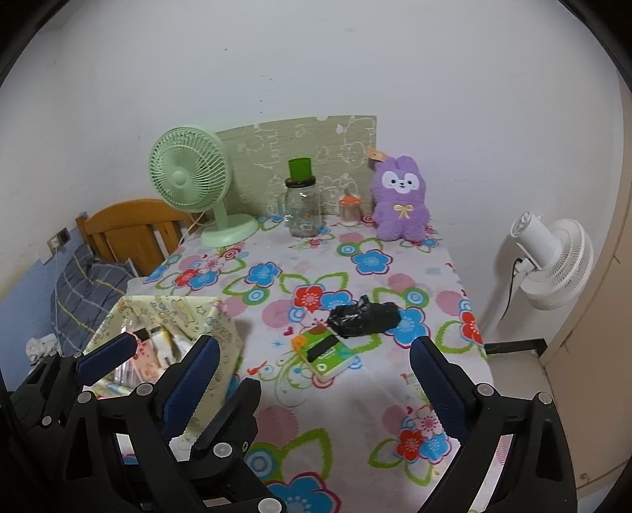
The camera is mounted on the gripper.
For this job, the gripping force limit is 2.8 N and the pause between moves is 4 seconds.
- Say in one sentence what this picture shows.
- Your dark grippers reach toward a flower-patterned tabletop holding various household items, with a light wall behind it.
- Pick the nearer of pixel (289, 320) and the crumpled black bag near (363, 317).
- the crumpled black bag near (363, 317)
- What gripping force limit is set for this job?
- 2.8 N
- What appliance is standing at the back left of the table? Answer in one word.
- Fan
- Ranking the green tissue pack near (322, 349) and the green fan near (190, 177) by distance from the camera, which comes out farther?
- the green fan
- distance camera pixel (171, 410)
- 61 mm
- Taking depth into account, what's the distance between the purple plush bunny near (401, 205) and the green tissue pack near (322, 349)?
- 379 mm
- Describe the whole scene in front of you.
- You are facing a table covered with a colorful floral cloth, set against a plain pale wall. On it are a fan, a glass jar, a plush toy, a basket of assorted items and a few small things near the middle. A wooden chair stands behind the table to the left, and a white fan is off to the right.
